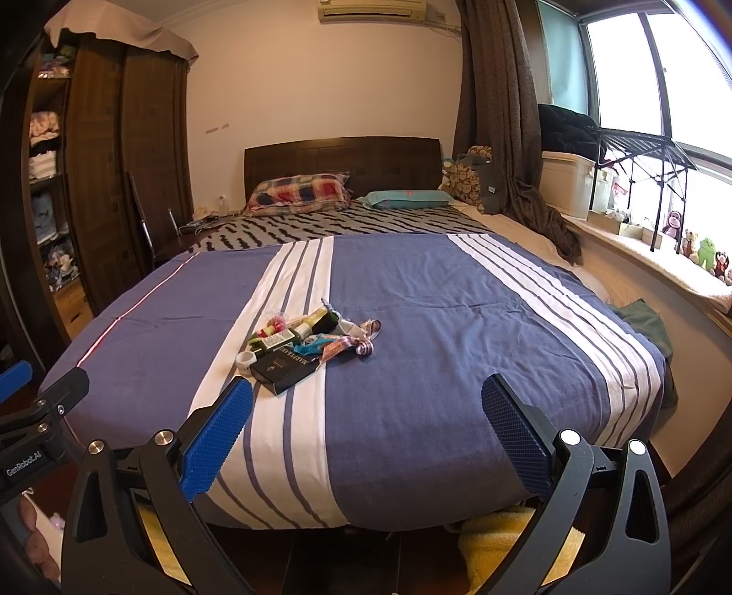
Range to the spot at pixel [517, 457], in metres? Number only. 0.075
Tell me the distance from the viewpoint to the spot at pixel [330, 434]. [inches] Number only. 12.2
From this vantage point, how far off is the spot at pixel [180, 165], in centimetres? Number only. 173.5
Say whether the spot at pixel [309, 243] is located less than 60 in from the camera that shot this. Yes.
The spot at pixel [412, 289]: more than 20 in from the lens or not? Yes.
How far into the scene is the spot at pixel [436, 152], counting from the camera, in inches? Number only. 73.5
